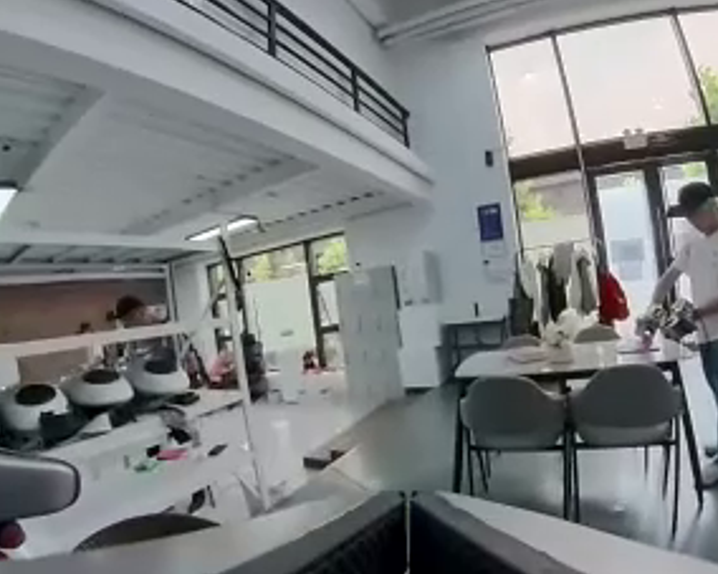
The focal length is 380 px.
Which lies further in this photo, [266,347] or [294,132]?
[266,347]

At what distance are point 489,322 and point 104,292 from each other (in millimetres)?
6148

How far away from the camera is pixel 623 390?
1.23 metres

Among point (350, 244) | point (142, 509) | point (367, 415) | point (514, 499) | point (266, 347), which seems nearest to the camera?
point (142, 509)

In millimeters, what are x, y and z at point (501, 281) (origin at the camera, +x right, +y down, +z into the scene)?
(1727, -72, 4431)

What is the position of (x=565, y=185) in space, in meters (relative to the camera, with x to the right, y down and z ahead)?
(2.504, -1.280, 4.233)

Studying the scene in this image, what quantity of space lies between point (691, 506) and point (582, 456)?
0.85 m

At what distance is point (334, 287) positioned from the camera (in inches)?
208.51

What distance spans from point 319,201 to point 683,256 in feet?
15.05

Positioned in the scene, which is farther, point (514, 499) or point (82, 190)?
point (82, 190)

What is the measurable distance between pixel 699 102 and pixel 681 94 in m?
0.24

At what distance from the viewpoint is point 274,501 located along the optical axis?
215.8 cm

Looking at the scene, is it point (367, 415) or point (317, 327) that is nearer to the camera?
point (367, 415)

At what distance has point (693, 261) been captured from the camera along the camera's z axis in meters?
1.55

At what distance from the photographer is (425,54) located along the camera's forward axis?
5039 millimetres

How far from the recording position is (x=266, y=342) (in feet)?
21.15

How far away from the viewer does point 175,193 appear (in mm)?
4147

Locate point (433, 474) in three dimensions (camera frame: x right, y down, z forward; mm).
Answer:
(458, 1198, 2247)

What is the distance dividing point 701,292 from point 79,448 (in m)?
2.95

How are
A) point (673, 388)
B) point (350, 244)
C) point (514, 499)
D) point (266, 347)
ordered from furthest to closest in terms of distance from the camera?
1. point (266, 347)
2. point (350, 244)
3. point (514, 499)
4. point (673, 388)

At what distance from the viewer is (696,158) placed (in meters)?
3.42

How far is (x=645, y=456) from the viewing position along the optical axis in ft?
5.67

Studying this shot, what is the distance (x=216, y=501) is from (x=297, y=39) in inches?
151.24
